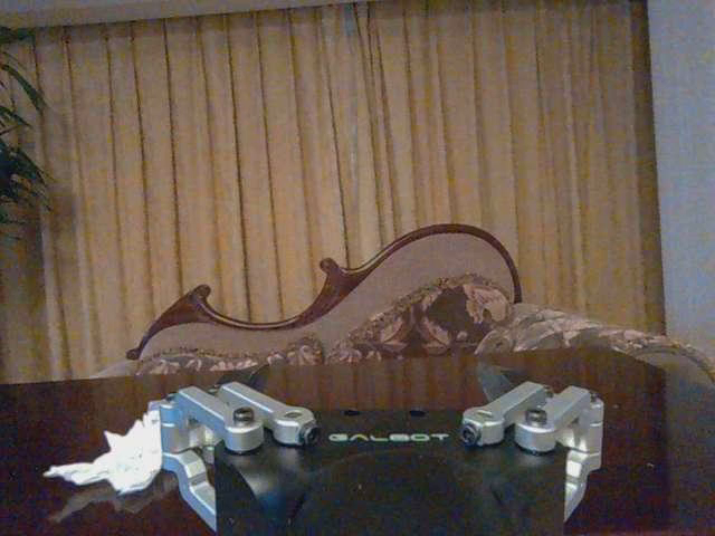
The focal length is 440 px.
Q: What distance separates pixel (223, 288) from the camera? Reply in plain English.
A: From where the picture was taken, pixel (223, 288) is about 2.42 metres away.
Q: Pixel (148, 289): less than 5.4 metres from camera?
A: yep
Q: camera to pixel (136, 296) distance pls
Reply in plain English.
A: Judging by eye, pixel (136, 296) is 2.43 metres from the camera.
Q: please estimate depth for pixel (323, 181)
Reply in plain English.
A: The camera is separated from pixel (323, 181) by 2.36 metres.
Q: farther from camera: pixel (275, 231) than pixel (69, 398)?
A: yep
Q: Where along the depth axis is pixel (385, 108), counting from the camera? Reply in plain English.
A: The depth of pixel (385, 108) is 2.38 metres.
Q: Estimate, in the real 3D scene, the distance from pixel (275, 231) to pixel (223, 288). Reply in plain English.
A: Measured in 3D, the distance from pixel (275, 231) to pixel (223, 288) is 0.43 metres.
